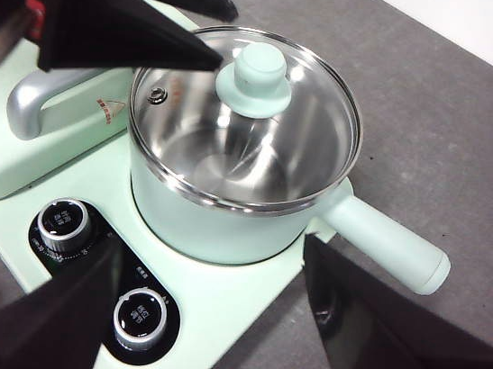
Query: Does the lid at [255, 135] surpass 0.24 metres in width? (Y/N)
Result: N.
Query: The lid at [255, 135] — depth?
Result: 0.315 metres.
